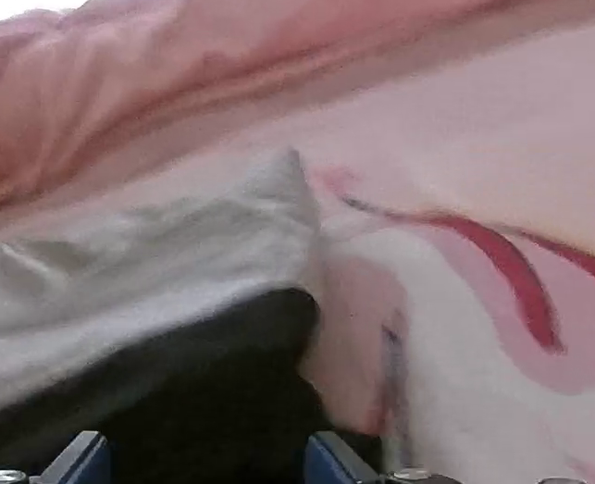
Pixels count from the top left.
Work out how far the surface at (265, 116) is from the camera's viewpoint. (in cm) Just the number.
58.1
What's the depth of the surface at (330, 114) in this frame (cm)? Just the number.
53.5
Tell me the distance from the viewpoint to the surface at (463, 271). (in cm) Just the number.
30.7
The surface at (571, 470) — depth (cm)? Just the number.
20.2
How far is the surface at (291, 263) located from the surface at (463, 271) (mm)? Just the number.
78
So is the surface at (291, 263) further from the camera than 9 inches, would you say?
yes
